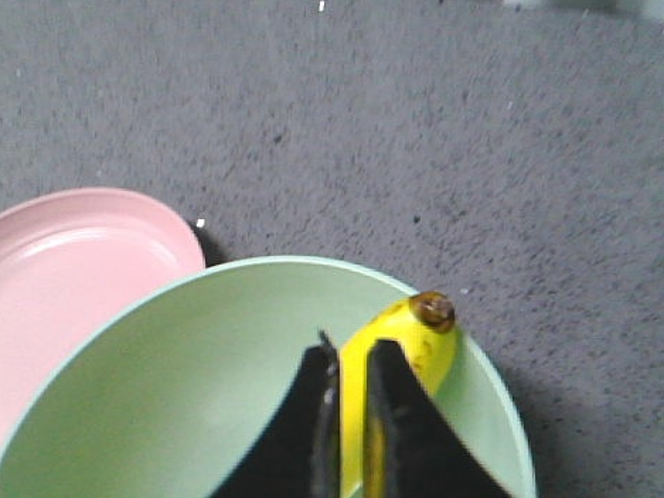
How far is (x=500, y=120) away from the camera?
462mm

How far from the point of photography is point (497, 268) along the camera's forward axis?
39.0 centimetres

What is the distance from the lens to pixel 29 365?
0.402 metres

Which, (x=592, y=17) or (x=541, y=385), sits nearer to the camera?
(x=541, y=385)

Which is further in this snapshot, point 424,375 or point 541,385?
point 541,385

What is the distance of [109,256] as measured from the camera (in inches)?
17.29

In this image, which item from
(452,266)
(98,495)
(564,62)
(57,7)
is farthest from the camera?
(57,7)

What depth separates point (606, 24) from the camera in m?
0.504

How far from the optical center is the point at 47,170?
1.677 ft

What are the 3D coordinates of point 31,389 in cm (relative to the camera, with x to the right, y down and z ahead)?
(-16.5, 7.7, 39.2)

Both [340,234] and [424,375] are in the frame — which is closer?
[424,375]

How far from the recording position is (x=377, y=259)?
408mm

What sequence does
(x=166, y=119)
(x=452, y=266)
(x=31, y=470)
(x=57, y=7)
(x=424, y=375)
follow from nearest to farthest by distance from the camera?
(x=424, y=375) → (x=31, y=470) → (x=452, y=266) → (x=166, y=119) → (x=57, y=7)

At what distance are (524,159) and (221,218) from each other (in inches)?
7.80

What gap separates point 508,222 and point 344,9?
0.880 ft

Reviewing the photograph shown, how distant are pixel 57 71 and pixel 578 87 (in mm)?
425

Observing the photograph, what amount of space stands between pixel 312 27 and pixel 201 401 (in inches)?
13.87

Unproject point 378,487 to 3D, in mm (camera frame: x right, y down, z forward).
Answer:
(5, 27, 81)

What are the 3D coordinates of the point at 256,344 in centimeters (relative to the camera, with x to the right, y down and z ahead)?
(-3.5, 4.4, 32.3)

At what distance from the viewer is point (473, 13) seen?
0.541 metres

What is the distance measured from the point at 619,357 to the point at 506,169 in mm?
140

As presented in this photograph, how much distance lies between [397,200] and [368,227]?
0.027 metres

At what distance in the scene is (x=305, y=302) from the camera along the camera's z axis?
30.5cm
